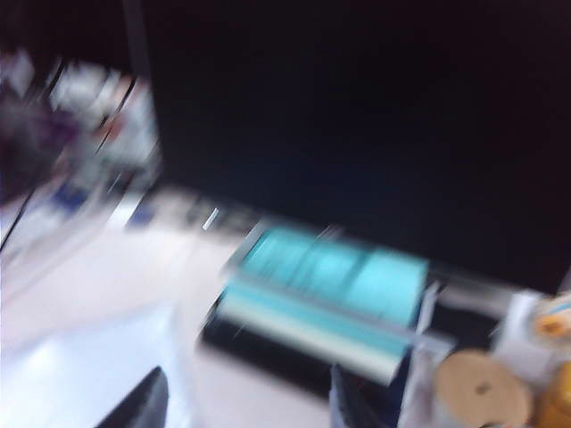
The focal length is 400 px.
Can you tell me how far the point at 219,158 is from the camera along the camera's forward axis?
532 millimetres

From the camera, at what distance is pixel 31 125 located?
844 mm

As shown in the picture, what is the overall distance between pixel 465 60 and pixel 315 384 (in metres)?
0.41

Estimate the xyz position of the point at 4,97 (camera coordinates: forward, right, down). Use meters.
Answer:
(0.791, -0.558, -0.224)

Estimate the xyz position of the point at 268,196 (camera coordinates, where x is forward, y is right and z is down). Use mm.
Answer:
(534, -30, -21)

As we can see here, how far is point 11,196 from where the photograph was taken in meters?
0.83

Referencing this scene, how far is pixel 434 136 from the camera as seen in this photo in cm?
40.2

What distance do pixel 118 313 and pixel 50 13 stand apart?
1.984 feet

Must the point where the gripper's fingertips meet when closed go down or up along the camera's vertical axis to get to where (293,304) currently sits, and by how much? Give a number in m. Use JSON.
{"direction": "down", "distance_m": 0.084}

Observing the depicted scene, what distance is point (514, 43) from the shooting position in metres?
0.33

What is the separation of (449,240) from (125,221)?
598mm

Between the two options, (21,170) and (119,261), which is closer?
(119,261)

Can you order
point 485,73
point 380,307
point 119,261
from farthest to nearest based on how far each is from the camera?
point 119,261, point 380,307, point 485,73

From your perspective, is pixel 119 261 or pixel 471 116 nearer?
pixel 471 116

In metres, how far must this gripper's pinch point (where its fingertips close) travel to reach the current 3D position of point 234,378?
0.49

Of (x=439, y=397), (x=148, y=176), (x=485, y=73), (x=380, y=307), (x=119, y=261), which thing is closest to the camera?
(x=485, y=73)

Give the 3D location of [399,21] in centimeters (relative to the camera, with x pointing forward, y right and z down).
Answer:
(35.3, 9.4, -16.5)

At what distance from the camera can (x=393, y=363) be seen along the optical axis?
49.9 centimetres

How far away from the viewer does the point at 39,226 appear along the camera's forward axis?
735 millimetres

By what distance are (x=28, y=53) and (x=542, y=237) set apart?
918mm

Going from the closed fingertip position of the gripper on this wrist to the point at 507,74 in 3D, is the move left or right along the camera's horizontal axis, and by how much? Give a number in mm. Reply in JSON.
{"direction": "right", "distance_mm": 191}

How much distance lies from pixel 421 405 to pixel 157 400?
1.723 feet

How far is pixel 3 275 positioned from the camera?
26.39 inches

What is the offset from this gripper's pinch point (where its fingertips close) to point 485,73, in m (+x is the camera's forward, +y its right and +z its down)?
(0.255, 0.177, -0.157)

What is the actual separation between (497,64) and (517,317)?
326 millimetres

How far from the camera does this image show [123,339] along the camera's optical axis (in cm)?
58.6

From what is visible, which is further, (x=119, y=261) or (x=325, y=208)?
(x=119, y=261)
